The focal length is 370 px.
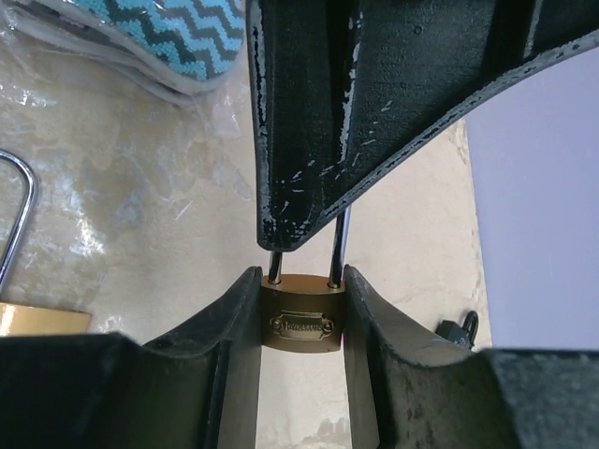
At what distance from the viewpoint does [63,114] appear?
0.227 m

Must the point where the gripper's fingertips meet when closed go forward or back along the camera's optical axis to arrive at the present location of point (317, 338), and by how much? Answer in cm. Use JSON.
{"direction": "back", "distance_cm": 2.2}

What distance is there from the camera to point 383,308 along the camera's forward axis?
9.8cm

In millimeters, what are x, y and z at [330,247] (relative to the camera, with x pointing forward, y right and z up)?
(359, 23, -17)

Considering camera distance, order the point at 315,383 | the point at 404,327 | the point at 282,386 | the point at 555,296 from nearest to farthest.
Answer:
the point at 404,327
the point at 282,386
the point at 315,383
the point at 555,296

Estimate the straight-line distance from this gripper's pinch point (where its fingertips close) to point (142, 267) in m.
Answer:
0.153

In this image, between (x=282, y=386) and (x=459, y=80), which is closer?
(x=459, y=80)

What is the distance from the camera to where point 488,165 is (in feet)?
1.682

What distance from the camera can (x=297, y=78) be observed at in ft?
0.287

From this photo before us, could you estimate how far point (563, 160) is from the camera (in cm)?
44.4

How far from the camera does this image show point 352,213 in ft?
1.239

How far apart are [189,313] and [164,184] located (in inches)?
3.79

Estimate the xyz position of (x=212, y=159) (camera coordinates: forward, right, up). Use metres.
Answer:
(0.287, -0.073, 0.055)

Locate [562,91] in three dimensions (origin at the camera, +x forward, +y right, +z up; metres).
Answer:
(0.433, 0.305, 0.166)

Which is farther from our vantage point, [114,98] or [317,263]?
[317,263]

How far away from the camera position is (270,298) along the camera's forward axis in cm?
10.6

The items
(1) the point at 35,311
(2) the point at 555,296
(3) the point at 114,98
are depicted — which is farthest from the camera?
(2) the point at 555,296

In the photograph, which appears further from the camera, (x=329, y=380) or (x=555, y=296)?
(x=555, y=296)

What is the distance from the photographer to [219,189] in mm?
290

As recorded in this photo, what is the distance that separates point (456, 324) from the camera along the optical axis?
0.450 meters

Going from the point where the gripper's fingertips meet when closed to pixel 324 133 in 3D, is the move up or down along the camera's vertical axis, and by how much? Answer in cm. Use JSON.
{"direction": "up", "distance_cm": 4.3}

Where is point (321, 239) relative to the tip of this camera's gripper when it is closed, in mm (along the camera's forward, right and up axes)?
(203, 15, 9)

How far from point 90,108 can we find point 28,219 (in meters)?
0.080

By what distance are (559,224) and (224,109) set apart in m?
0.429

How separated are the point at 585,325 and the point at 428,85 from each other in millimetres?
513

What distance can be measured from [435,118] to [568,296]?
19.47 inches

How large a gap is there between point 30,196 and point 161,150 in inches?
3.35
